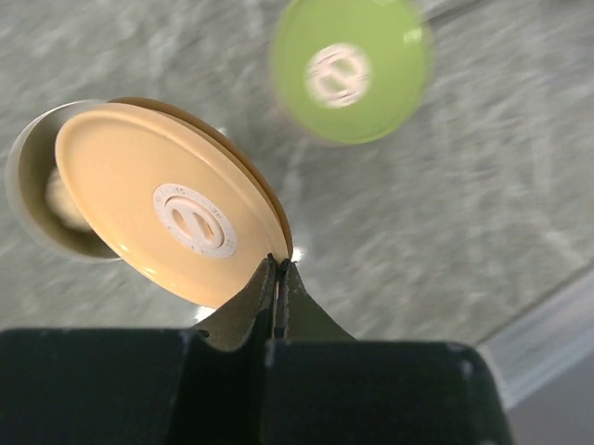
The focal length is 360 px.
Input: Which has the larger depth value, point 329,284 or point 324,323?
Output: point 329,284
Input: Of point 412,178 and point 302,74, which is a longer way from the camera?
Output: point 412,178
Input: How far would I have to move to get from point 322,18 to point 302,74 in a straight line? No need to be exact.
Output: 0.04 m
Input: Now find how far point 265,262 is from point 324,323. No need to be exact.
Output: 0.06 m
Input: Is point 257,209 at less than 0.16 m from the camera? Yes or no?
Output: yes
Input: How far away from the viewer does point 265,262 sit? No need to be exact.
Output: 0.14 m
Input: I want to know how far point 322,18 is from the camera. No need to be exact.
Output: 0.25 m
